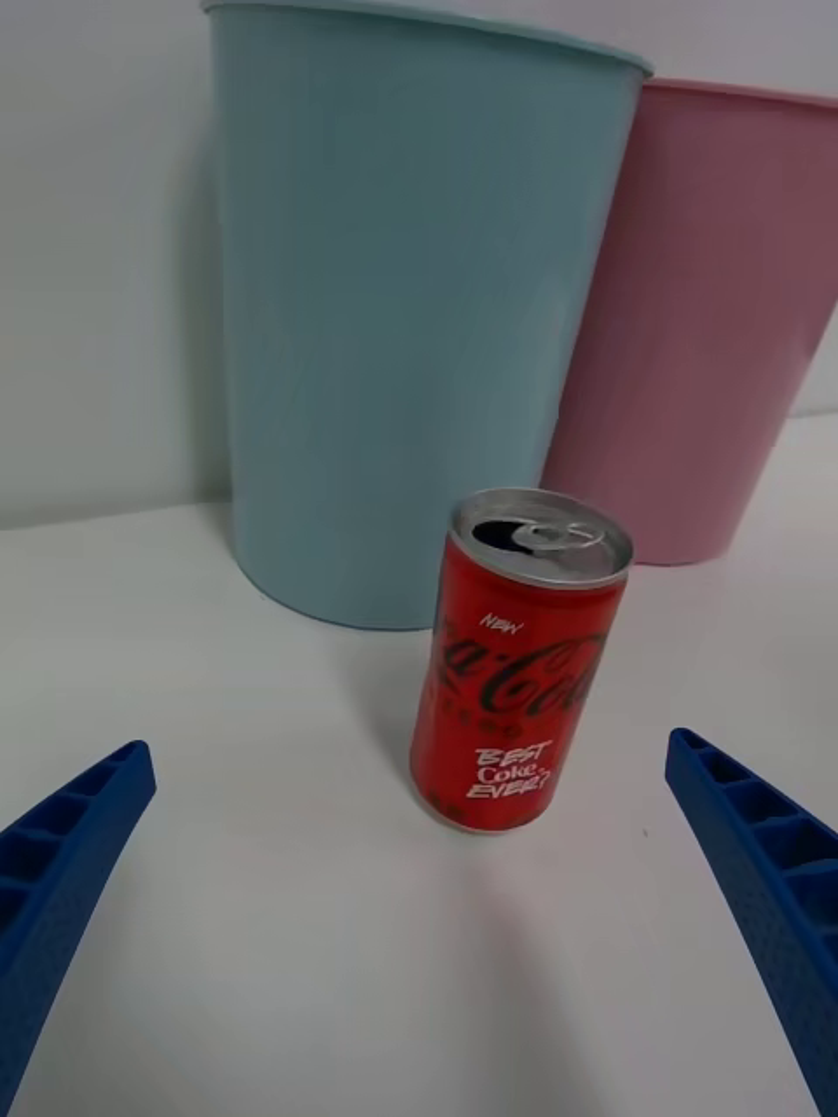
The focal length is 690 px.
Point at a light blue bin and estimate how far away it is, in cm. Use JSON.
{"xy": [409, 297], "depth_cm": 23.6}
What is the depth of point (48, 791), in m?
0.222
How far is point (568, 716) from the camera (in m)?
0.203
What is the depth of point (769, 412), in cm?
35.4
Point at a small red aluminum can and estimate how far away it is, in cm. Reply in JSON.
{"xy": [519, 665], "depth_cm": 18.5}
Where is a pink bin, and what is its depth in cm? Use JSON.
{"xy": [723, 315], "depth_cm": 31.4}
